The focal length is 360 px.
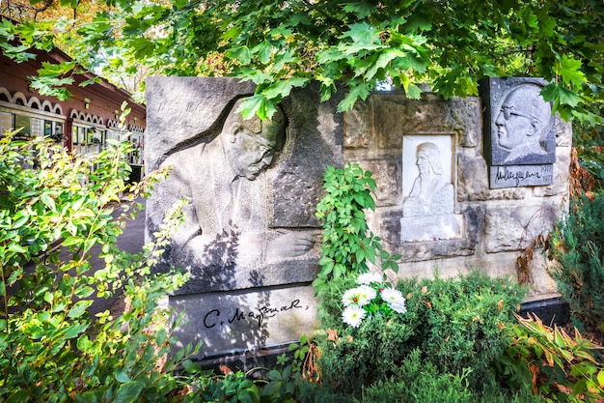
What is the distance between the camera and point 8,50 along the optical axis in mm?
2275

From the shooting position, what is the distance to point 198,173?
6.97 feet

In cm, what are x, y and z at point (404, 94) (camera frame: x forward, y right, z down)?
(242, 70, -72)

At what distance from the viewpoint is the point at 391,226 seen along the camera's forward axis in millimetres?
2449

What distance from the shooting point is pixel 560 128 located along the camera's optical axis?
2852mm

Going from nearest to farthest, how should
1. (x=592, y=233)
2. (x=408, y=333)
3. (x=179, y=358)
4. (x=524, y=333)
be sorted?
1. (x=179, y=358)
2. (x=408, y=333)
3. (x=524, y=333)
4. (x=592, y=233)

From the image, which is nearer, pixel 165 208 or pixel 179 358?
pixel 179 358

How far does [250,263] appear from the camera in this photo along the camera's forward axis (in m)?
2.18

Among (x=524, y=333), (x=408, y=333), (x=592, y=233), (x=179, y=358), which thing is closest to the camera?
(x=179, y=358)

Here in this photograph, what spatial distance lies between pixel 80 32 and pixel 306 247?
1993mm

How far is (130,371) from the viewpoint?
1.02 metres

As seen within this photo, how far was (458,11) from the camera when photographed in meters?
2.05

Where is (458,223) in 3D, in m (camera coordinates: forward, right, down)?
(2.64, 1.16, 0.16)

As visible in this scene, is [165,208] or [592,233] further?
[592,233]

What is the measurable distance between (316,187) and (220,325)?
1031mm

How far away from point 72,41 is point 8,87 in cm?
319

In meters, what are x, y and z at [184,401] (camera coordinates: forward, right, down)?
(1.05, -0.34, 0.59)

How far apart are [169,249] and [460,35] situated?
217 centimetres

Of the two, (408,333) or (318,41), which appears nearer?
(408,333)

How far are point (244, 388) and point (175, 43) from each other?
2356mm

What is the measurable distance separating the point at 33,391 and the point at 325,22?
2.22 metres

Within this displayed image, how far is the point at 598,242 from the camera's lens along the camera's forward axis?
2486 mm

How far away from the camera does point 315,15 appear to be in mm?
2480
